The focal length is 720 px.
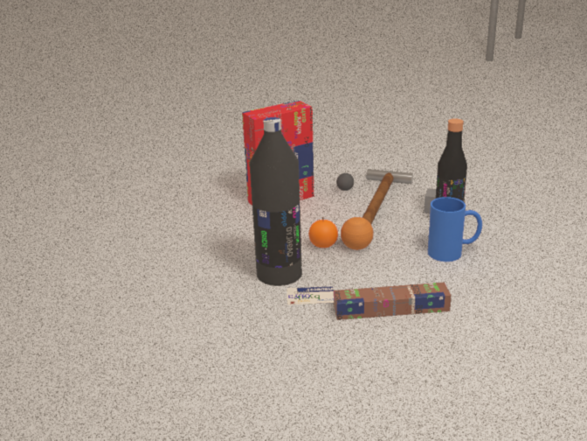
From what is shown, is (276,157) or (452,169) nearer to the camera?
(276,157)

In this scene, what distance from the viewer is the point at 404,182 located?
67.99 inches

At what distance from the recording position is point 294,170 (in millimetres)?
1262

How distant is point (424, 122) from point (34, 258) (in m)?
1.178

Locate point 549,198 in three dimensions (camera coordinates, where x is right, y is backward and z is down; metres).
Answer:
(0.582, -1.642, -0.051)

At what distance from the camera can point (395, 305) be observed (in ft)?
4.074

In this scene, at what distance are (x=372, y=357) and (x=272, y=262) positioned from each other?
0.279m

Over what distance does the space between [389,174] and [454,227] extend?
0.381m

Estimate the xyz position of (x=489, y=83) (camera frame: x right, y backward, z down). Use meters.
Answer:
(0.661, -2.429, -0.461)

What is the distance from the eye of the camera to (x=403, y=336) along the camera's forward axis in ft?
3.934

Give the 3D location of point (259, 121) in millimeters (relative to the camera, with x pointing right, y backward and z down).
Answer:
(-72, -1534, -211)

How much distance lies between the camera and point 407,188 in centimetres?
171.2

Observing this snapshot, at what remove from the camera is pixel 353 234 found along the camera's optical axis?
142.1 cm

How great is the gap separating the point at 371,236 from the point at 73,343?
1.963ft

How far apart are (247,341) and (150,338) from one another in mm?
166

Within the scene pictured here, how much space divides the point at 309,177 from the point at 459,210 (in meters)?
0.413

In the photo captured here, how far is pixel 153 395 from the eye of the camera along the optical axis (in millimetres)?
1089

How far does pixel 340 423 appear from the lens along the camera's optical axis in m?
1.022

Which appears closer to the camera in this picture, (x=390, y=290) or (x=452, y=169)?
(x=390, y=290)

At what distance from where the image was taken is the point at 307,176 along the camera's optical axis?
1.655m
